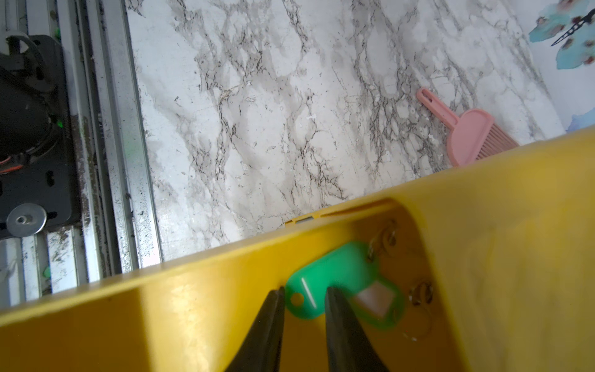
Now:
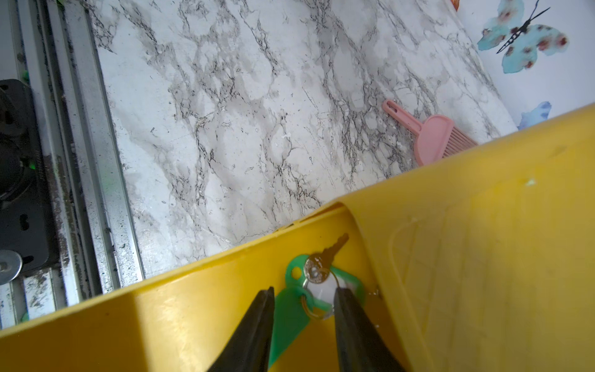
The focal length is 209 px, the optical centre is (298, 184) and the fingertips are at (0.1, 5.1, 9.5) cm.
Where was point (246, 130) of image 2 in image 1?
[270, 107]
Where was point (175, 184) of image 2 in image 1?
[195, 156]
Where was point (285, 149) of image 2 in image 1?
[309, 131]
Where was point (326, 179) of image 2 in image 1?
[350, 166]
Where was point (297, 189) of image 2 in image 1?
[318, 174]
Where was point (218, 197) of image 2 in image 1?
[238, 173]
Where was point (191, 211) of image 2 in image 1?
[210, 185]
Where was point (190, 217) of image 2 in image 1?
[208, 191]
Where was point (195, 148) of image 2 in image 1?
[218, 122]
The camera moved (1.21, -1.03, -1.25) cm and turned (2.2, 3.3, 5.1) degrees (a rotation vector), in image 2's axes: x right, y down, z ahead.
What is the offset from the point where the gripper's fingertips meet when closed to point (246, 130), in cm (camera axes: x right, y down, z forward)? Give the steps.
In image 1: (270, 107)
Lens distortion: small, but non-square pixels can throw off triangulation
Estimated depth ≈ 29.3 cm
Right of the camera ≈ -7.4 cm
Down from the camera ≈ -7.1 cm
Offset = (right, down, depth) − fingertips = (-7.4, -7.1, 29.3) − (0.1, 5.1, 9.5) = (-7.5, -12.2, 19.8) cm
Between the fingers? no
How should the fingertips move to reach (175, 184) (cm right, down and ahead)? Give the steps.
In image 1: (195, 156)
Lens distortion: small, but non-square pixels can throw off triangulation
Estimated depth ≈ 25.6 cm
Right of the camera = (x − centre x) × depth ÷ focal length = (175 − 298) × 25.6 ÷ 209 = -15.1 cm
Down from the camera = (y − centre y) × depth ÷ focal length = (184 − 184) × 25.6 ÷ 209 = 0.0 cm
Offset = (right, down, depth) − fingertips = (-15.1, 0.0, 25.6) − (0.1, 5.1, 9.5) = (-15.2, -5.1, 16.1) cm
Between the fingers? no
